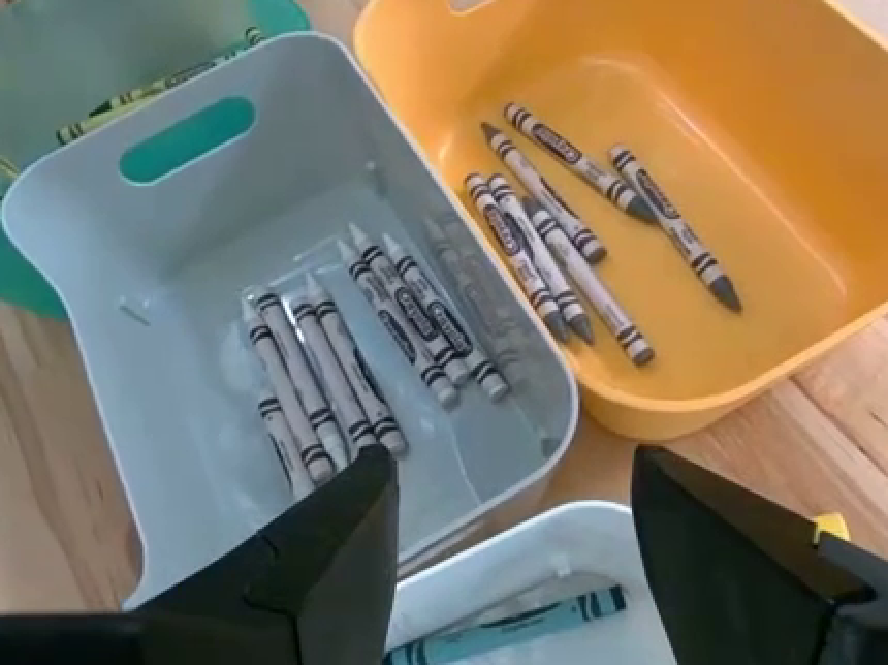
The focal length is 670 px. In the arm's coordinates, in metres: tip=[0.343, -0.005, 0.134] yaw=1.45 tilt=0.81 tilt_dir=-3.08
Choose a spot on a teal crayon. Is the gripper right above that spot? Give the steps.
Teal crayon: pixel (500, 628)
Going straight down, the gripper lands at: (563, 566)
Error right in the picture ≈ -0.023 m
Error up in the picture ≈ -0.016 m
Picture right, in the arm's axes = (cos(yaw), sin(yaw)) = (cos(1.45), sin(1.45)) = (0.121, 0.993)
Picture up, in the arm's axes = (-sin(yaw), cos(yaw)) = (-0.993, 0.121)
Move = error right * picture right + error up * picture up = -0.023 * (0.121, 0.993) + (-0.016) * (-0.993, 0.121) = (0.013, -0.025) m
Target = tip + move = (0.343, -0.005) + (0.013, -0.025) = (0.356, -0.030) m
Length of the move = sqrt(0.013^2 + (-0.025)^2) = 0.028 m
Lined up (within 0.02 m)? 0.028 >= 0.02, so no
